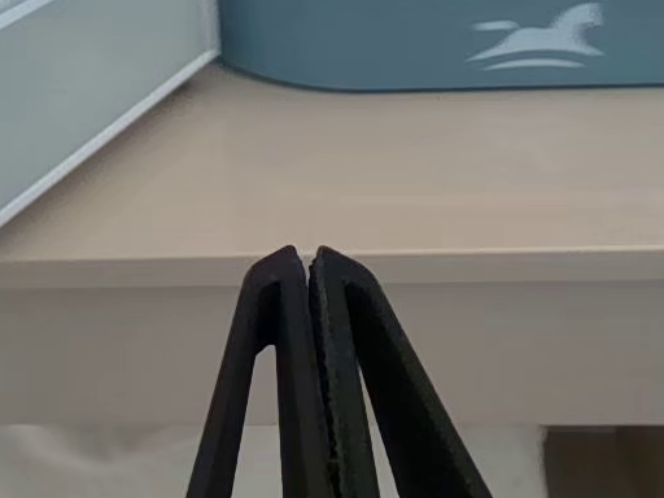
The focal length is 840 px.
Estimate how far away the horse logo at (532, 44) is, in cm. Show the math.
True size ≈ 4.9 cm
Edges: (473, 56), (583, 35)
Size in pixels = √((583 − 473)² + (56 − 35)²) = 112 px
Depth = focal length × true size ÷ size in pixels = 840 × 4.9 ÷ 112 = 36.8 cm
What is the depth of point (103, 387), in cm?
36.4
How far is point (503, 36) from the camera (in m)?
0.379
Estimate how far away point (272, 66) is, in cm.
40.9
